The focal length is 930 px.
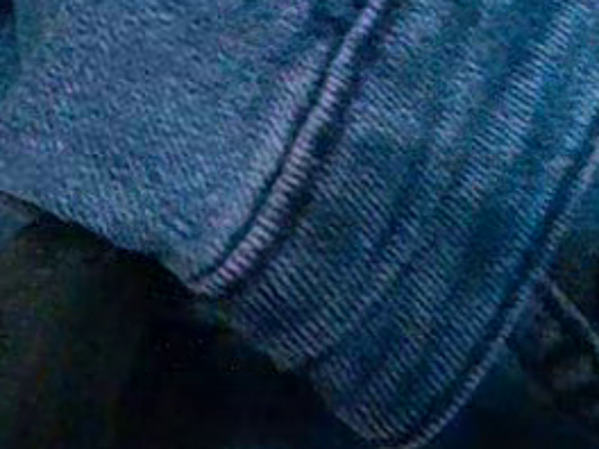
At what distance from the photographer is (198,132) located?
8.2 cm

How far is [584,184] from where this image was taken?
0.091m

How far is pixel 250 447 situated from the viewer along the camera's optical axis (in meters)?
0.104

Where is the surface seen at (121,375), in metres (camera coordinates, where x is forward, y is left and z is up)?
(0.083, 0.016, -0.013)

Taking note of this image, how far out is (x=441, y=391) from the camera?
0.297ft

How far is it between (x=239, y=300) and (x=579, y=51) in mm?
43

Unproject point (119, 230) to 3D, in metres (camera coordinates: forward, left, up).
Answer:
(0.081, 0.016, -0.001)

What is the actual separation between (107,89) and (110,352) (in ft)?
0.077

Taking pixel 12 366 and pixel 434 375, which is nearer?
pixel 12 366

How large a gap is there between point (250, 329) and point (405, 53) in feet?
0.094

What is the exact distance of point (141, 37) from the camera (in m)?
0.083

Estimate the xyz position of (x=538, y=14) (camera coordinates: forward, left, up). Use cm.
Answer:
(9.1, -2.4, 2.1)

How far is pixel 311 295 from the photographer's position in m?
0.083

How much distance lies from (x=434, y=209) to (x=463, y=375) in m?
0.017

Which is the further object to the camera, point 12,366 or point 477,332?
point 477,332

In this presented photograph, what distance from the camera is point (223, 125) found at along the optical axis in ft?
0.266

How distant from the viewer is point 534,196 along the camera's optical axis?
0.293 ft

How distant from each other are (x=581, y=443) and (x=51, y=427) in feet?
0.196

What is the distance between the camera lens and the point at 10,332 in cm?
7.1
